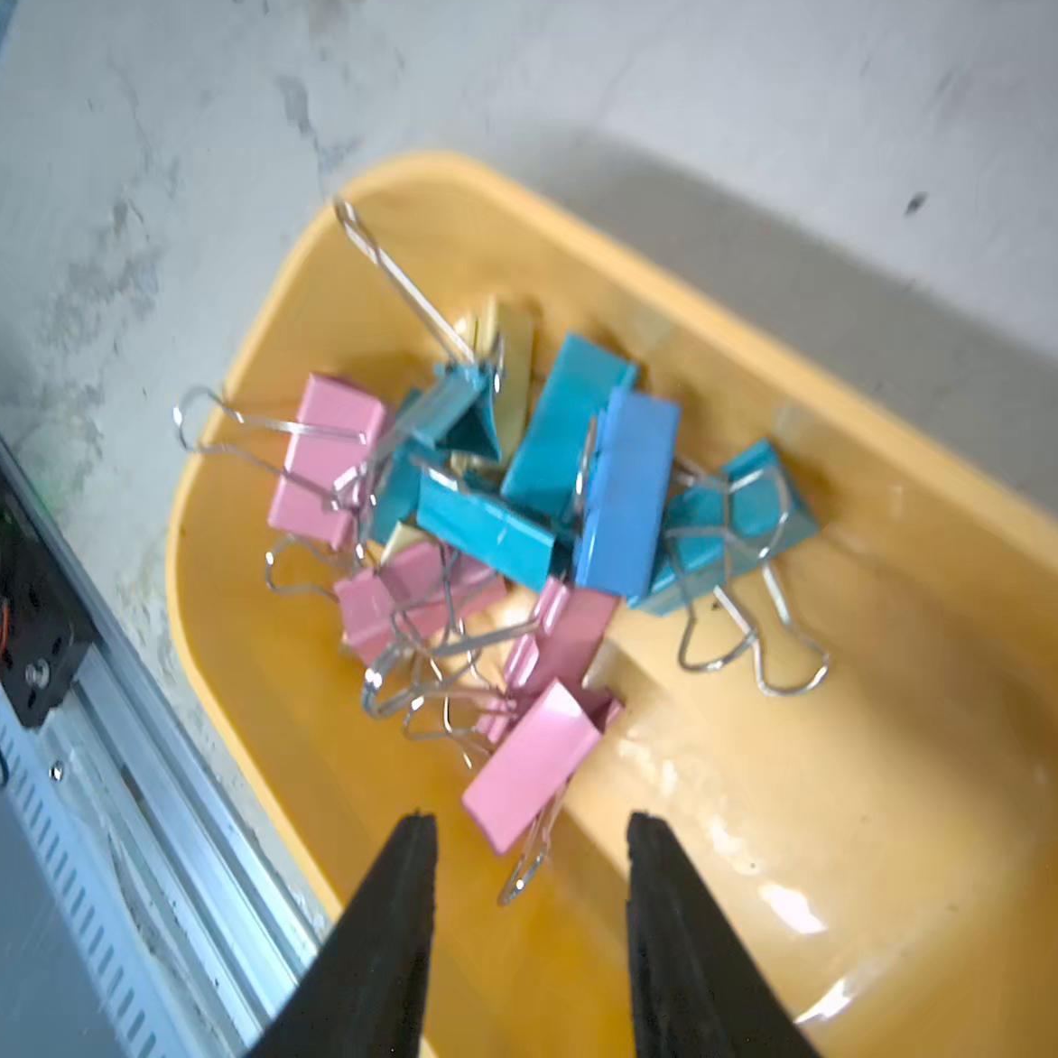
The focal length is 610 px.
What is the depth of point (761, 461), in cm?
15.8
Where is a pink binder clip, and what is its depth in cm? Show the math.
Pixel: (554, 736)
Edge pixels: (507, 738), (565, 783)
Size in pixels = sqrt((565 - 507)^2 + (783 - 738)^2) = 73 px
Physical size ≈ 2.1 cm
Distance from the camera = focal length * physical size / size in pixels = 610 * 2.1 / 73 = 17.5 cm
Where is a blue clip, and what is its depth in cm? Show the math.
Pixel: (639, 423)
Edge pixels: (588, 485), (665, 499)
Size in pixels = sqrt((665 - 588)^2 + (499 - 485)^2) = 78 px
Physical size ≈ 2.1 cm
Distance from the camera = focal length * physical size / size in pixels = 610 * 2.1 / 78 = 16.4 cm
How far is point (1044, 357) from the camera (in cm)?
14.9
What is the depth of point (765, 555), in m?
0.158
